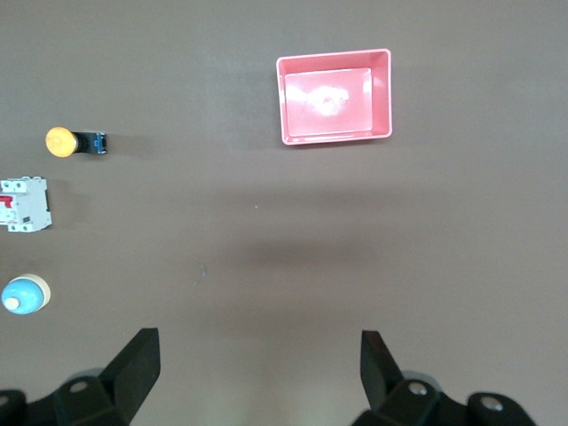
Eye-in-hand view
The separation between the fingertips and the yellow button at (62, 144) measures 42.4 cm.
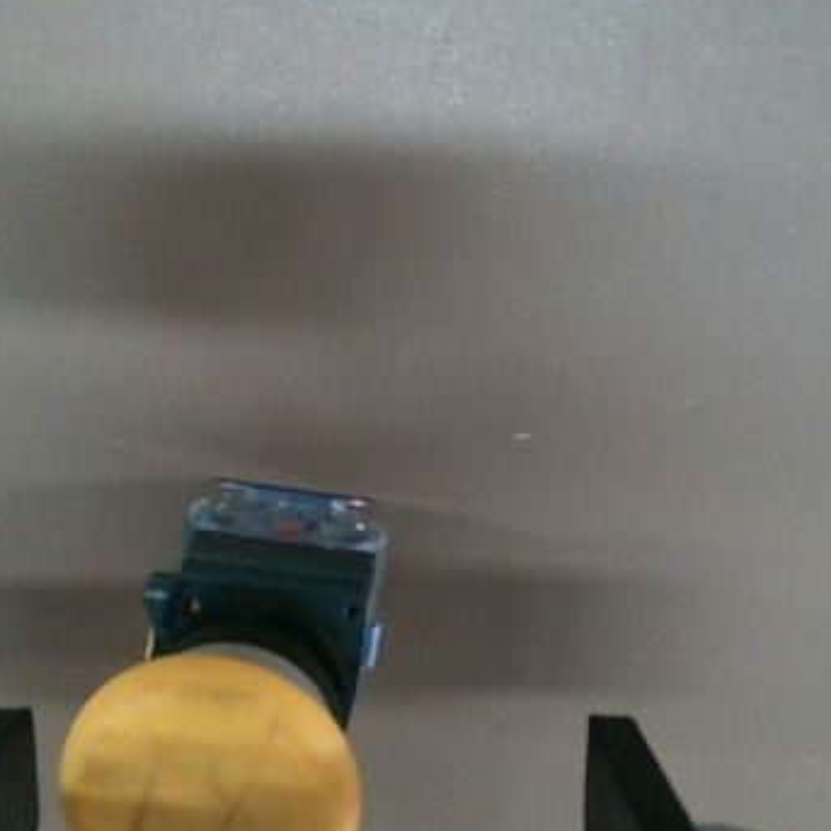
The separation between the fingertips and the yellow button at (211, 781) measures 5.3 cm.
